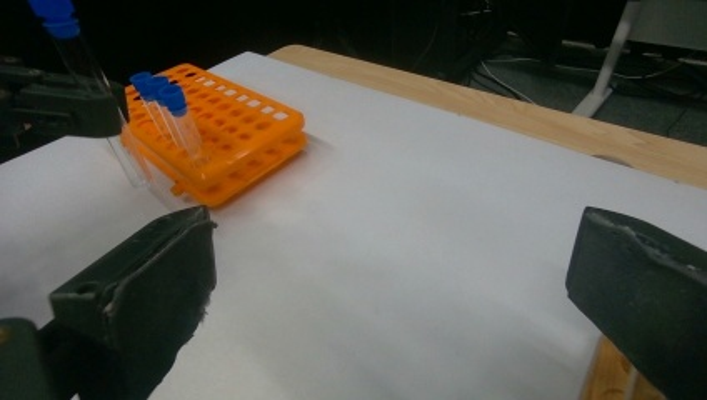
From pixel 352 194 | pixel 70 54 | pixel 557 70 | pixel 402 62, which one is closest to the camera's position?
pixel 70 54

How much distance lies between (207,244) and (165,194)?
12.56 inches

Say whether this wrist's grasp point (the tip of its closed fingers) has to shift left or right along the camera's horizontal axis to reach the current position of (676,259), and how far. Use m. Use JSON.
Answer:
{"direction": "right", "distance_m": 0.047}

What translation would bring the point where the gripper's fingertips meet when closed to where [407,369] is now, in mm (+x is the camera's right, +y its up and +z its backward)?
(24, -95, -103)

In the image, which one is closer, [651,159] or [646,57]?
[651,159]

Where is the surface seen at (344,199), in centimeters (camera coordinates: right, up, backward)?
(-0.8, 0.0, -32.8)

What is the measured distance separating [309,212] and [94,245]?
19.2 cm

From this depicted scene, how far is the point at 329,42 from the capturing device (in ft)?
5.20

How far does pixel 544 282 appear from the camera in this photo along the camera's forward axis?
0.811 feet

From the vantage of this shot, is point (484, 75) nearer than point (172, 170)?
No

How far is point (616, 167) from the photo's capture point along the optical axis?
0.32 m

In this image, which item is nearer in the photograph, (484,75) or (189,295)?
(189,295)

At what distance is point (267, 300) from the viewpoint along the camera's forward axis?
0.26 metres

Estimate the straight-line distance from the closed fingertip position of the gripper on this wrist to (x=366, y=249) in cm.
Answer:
17.4

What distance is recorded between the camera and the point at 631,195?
29.4 centimetres

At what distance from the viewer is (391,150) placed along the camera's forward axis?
0.37 metres

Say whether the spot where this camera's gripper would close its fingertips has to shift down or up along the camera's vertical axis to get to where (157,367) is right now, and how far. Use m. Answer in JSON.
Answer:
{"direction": "down", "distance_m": 0.024}

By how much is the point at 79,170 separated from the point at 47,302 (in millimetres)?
183

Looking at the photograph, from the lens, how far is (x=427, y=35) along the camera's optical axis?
145.7 cm

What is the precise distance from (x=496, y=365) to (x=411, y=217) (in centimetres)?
12.8

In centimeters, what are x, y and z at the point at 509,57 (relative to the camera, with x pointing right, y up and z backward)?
(81.0, 73.5, -186.5)

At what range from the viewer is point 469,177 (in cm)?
33.1

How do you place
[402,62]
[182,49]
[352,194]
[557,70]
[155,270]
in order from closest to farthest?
[155,270], [352,194], [182,49], [402,62], [557,70]

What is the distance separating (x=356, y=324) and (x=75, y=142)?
0.44 meters

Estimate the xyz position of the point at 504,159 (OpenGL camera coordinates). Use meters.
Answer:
(0.144, 0.038, -0.343)

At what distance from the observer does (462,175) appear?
0.33 m

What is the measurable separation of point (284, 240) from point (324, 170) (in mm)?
91
